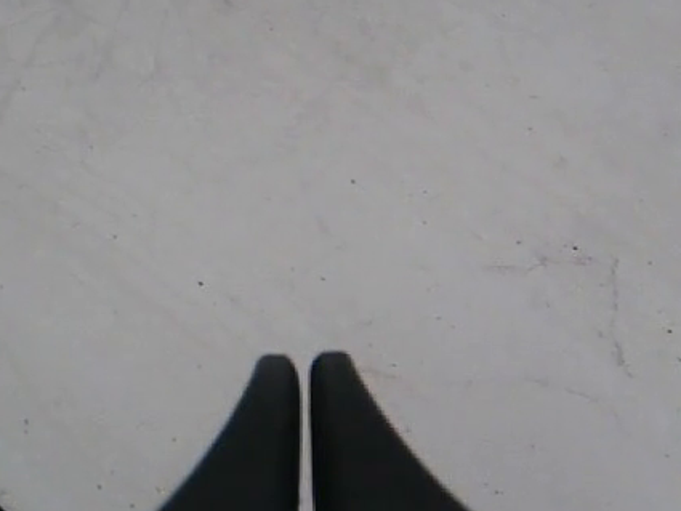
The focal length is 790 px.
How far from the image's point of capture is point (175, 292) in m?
0.316

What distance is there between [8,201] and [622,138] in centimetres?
26.7

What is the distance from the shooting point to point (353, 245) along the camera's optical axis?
33.1 centimetres

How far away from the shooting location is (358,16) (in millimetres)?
362

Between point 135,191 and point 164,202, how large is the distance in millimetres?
13

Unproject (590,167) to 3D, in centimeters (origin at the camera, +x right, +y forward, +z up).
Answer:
(11.1, 35.4, 3.9)

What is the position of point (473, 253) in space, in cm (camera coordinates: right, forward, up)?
(5.6, 33.7, 0.1)

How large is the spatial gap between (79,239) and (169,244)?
0.118 feet

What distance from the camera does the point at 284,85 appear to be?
0.348 m

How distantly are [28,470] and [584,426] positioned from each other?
0.695ft

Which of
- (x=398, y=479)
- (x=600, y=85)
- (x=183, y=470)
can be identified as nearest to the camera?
(x=398, y=479)

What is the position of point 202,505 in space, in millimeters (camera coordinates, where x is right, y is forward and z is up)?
(-13, 78, -24)

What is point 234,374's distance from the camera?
0.310 m

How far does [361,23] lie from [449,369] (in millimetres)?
161

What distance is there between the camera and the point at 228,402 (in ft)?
1.008

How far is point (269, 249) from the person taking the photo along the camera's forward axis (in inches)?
12.85

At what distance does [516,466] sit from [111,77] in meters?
0.232

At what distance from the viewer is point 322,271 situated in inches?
12.87

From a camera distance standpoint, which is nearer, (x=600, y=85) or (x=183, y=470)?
(x=183, y=470)

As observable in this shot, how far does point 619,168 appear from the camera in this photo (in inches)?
13.99

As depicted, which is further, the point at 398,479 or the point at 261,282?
the point at 261,282

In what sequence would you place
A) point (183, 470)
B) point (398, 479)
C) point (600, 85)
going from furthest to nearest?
point (600, 85)
point (183, 470)
point (398, 479)
